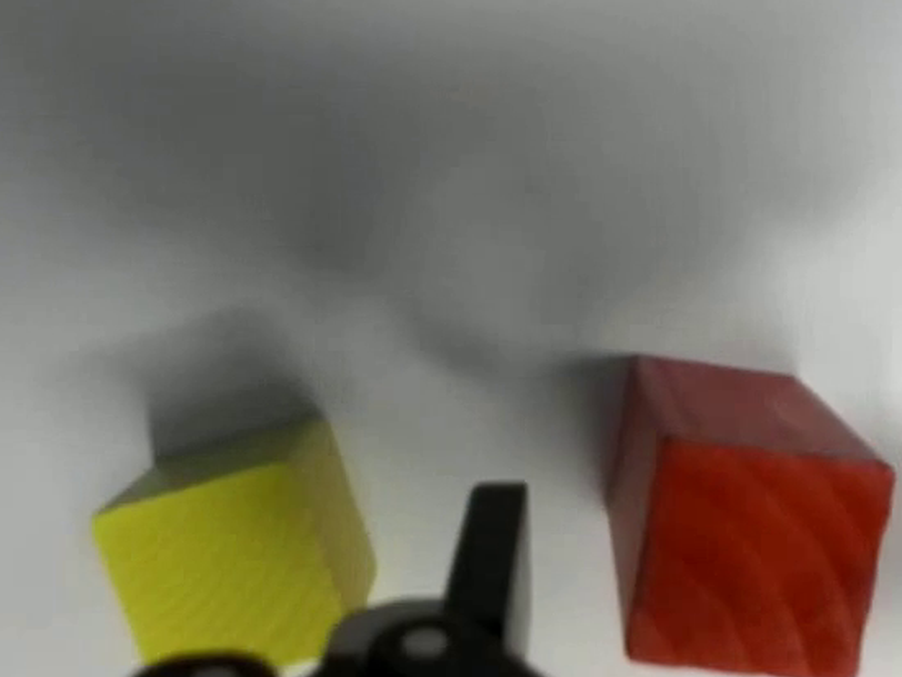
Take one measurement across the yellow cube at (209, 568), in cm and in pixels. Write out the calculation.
Real span: about 3.6 cm
Opposite edges: (118, 596), (361, 522)
Apparent span = sqrt((361 - 118)^2 + (596 - 522)^2) = 254 px
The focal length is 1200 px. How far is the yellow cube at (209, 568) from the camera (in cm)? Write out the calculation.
Depth = focal length * real span / apparent span = 1200 * 3.6 / 254 = 17.0 cm
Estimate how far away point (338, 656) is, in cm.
11.7
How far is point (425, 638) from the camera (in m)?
0.116
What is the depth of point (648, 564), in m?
0.144
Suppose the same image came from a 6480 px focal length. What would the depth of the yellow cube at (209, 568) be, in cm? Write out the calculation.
Depth = focal length * real span / apparent span = 6480 * 3.6 / 254 = 91.8 cm
